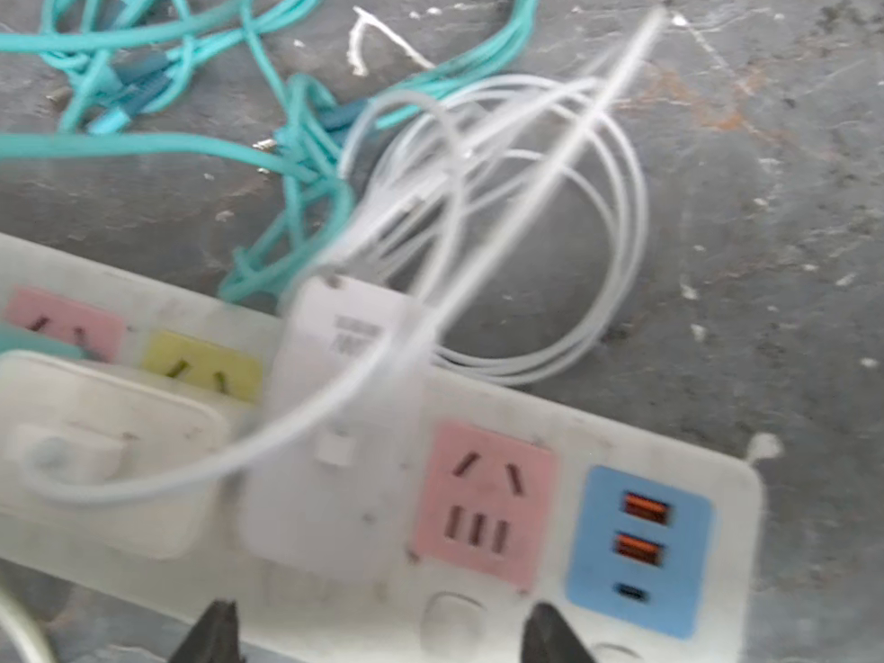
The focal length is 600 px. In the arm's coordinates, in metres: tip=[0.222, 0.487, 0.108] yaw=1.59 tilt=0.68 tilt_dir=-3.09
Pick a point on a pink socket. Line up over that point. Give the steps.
Pink socket: pixel (482, 499)
Spot straight below the gripper: (388, 543)
Error right in the picture ≈ 0.024 m
Error up in the picture ≈ 0.010 m
Picture right, in the arm's axes = (cos(yaw), sin(yaw)) = (cos(1.59), sin(1.59)) = (-0.019, 1.000)
Picture up, in the arm's axes = (-sin(yaw), cos(yaw)) = (-1.000, -0.019)
Move = error right × picture right + error up × picture up = 0.024 × (-0.019, 1.000) + 0.010 × (-1.000, -0.019) = (-0.010, 0.024) m
Target = tip + move = (0.222, 0.487) + (-0.010, 0.024) = (0.212, 0.511) m
Distance to move = √((-0.010)² + 0.024²) = 0.026 m
Lined up before moving (within 0.02 m)? 0.026 ≥ 0.02, so no
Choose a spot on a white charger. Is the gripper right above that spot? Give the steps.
White charger: pixel (92, 453)
Spot straight below the gripper: (388, 543)
Error right in the picture ≈ -0.051 m
Error up in the picture ≈ 0.024 m
Picture right, in the arm's axes = (cos(yaw), sin(yaw)) = (cos(1.59), sin(1.59)) = (-0.019, 1.000)
Picture up, in the arm's axes = (-sin(yaw), cos(yaw)) = (-1.000, -0.019)
Move = error right × picture right + error up × picture up = -0.051 × (-0.019, 1.000) + 0.024 × (-1.000, -0.019) = (-0.023, -0.051) m
Target = tip + move = (0.222, 0.487) + (-0.023, -0.051) = (0.199, 0.436) m
Distance to move = √((-0.023)² + (-0.051)²) = 0.056 m
Lined up (within 0.02 m)? 0.056 ≥ 0.02, so no
